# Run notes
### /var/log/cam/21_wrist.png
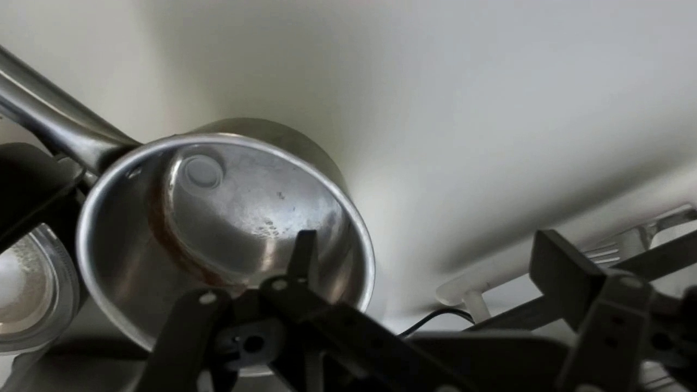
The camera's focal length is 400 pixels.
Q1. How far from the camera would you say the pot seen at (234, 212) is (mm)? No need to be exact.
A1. 278mm.

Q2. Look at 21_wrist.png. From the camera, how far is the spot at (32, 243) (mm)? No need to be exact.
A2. 257mm.

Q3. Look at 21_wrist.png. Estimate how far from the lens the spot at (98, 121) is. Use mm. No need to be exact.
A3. 184mm.

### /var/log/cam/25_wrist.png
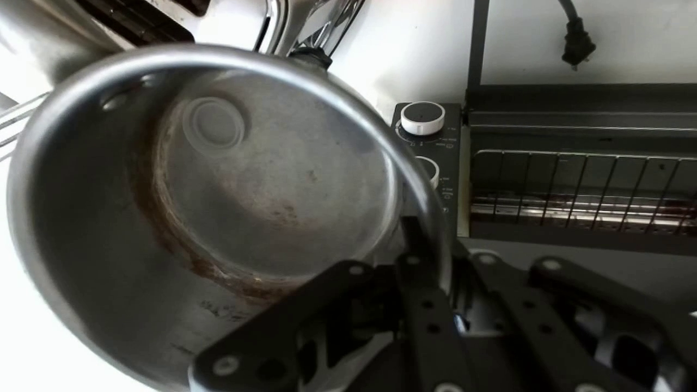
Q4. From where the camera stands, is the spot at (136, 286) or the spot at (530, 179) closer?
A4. The spot at (136, 286).

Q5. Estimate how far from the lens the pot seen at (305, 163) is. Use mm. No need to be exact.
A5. 183mm.

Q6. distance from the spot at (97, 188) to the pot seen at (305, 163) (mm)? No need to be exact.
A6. 85mm.

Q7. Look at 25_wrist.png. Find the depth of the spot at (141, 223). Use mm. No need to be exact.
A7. 182mm.

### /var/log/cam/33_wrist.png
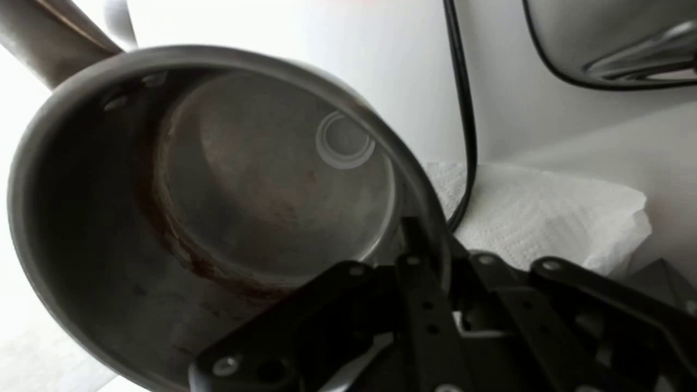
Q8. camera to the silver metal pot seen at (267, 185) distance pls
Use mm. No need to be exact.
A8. 189mm.

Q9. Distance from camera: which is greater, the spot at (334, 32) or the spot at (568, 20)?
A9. The spot at (334, 32).

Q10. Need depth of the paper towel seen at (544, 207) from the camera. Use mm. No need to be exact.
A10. 247mm.

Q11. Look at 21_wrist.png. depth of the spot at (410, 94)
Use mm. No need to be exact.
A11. 247mm.

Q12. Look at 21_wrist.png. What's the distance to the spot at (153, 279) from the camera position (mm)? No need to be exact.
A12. 258mm.

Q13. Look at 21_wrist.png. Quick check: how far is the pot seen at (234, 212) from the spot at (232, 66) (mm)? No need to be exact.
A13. 98mm.

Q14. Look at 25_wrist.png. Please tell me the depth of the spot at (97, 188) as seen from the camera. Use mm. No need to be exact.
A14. 161mm.

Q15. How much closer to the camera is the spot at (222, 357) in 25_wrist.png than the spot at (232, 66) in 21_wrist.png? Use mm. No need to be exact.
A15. 154mm.

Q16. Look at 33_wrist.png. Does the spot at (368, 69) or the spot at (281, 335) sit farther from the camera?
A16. The spot at (368, 69).

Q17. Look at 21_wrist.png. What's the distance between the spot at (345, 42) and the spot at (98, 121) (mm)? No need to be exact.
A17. 136mm.

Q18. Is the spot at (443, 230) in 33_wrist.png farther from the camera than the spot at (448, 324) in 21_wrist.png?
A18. No.

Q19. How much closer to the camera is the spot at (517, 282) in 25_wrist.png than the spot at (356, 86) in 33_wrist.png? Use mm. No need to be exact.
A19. 169mm.

